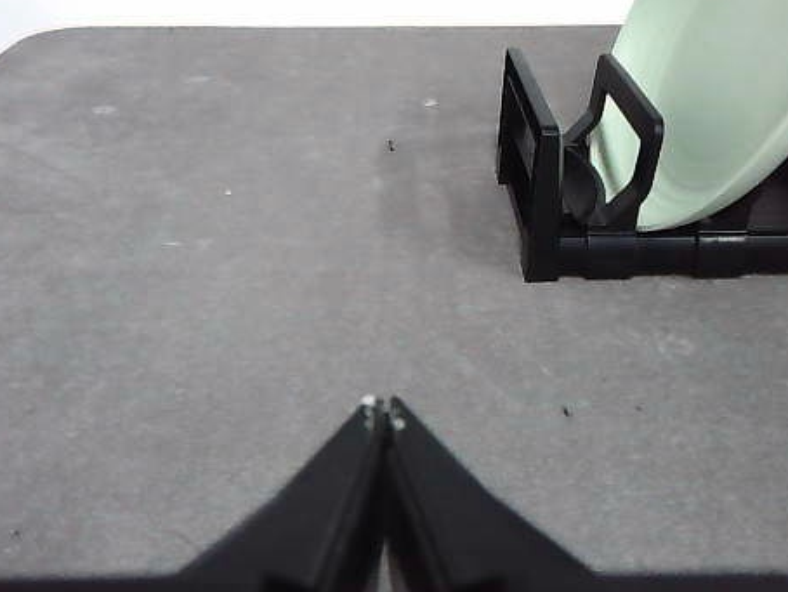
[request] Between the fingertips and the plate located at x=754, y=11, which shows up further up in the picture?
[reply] The plate located at x=754, y=11
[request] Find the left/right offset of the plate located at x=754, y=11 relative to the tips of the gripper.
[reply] Right: 0.184 metres
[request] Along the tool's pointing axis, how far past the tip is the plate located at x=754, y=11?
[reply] About 0.298 metres
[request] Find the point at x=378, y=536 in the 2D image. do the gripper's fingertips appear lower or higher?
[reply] Higher
